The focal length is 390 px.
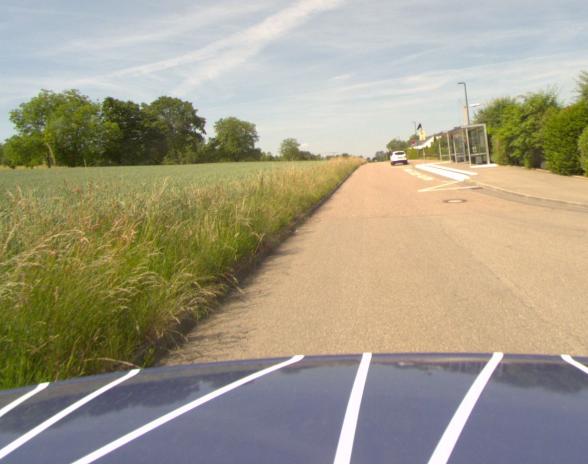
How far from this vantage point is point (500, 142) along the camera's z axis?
19.9 metres

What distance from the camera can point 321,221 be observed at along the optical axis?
10.5 meters

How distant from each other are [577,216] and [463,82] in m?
20.8

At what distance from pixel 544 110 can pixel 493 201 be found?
7.02 m

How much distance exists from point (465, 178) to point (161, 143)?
69.6 meters

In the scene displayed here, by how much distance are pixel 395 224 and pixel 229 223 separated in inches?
184

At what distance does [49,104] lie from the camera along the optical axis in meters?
69.3

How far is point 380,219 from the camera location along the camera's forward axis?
1022cm

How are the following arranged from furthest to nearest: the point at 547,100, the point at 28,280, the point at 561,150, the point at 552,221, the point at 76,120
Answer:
the point at 76,120 → the point at 547,100 → the point at 561,150 → the point at 552,221 → the point at 28,280

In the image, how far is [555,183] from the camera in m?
12.5

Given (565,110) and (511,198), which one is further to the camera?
(565,110)

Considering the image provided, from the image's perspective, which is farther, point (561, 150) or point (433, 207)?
point (561, 150)

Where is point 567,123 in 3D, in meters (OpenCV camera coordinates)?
(10.56, -4.03, 12.88)

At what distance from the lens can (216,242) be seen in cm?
553

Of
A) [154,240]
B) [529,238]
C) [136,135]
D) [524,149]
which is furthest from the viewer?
[136,135]

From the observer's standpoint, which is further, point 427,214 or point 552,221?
point 427,214

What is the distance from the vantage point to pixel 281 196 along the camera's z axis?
9131 millimetres

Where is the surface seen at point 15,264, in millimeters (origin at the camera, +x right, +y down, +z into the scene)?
(-1893, 179, 3237)

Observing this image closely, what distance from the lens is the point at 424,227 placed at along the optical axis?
8556 mm

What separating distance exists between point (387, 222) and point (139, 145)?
237 ft

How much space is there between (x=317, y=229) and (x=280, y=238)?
5.54ft

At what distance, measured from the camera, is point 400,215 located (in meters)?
10.4

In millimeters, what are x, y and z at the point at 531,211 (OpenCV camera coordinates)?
(6329, -442, 9434)
